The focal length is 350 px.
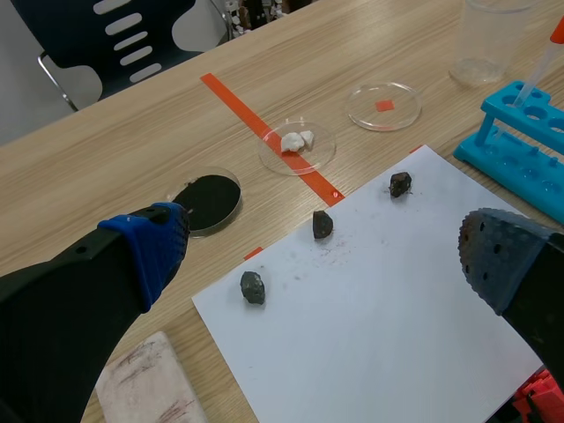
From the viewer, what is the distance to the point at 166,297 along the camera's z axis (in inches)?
12.63

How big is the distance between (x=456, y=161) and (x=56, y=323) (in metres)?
0.39

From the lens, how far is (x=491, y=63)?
42.1 cm

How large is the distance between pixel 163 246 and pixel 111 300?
22 mm

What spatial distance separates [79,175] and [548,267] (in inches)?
19.03

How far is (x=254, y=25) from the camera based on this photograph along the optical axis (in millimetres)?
2022

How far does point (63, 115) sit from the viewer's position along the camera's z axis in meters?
1.09

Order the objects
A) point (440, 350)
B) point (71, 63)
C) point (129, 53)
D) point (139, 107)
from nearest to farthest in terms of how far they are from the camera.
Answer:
point (440, 350), point (139, 107), point (71, 63), point (129, 53)

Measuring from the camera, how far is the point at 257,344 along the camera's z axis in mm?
285

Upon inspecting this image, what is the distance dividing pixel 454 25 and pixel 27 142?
0.66m

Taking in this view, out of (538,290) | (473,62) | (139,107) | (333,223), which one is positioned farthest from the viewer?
(139,107)

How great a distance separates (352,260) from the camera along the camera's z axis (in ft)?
1.05

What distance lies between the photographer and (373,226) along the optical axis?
338 millimetres

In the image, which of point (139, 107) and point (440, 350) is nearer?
point (440, 350)

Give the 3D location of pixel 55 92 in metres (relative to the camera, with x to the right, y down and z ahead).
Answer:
(-0.697, -0.382, 1.039)

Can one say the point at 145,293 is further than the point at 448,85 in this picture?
No

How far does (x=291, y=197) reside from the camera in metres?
0.37

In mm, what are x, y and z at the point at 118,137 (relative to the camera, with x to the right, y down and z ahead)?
(-228, -111, 471)

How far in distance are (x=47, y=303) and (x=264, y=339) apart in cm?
24.0

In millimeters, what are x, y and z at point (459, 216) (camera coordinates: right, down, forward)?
(168, -2, 332)

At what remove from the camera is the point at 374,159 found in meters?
0.39

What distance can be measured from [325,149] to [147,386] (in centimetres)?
29.7

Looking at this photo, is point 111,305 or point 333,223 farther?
point 333,223
